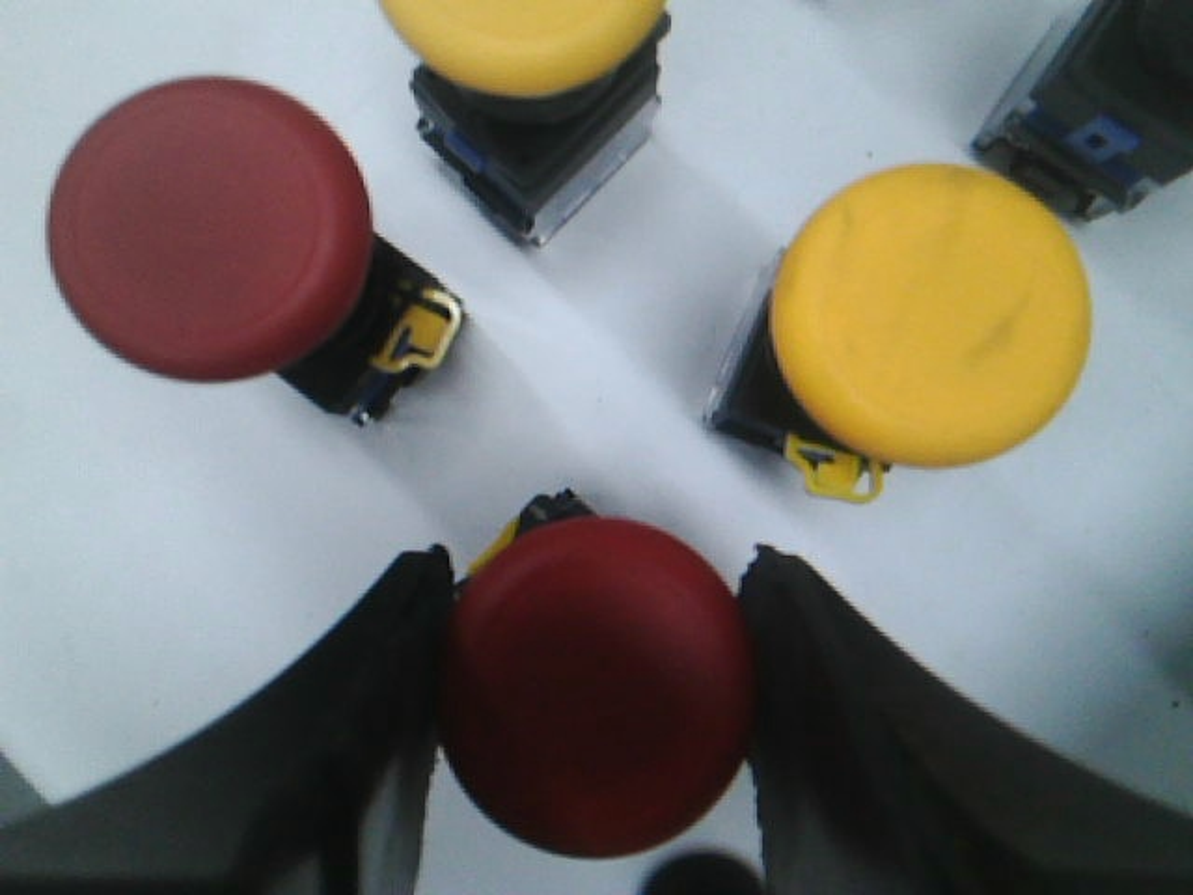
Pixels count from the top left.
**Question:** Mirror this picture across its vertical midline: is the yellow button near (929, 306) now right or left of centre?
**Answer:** Left

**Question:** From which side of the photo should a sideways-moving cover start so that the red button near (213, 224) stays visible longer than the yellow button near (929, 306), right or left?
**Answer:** Right

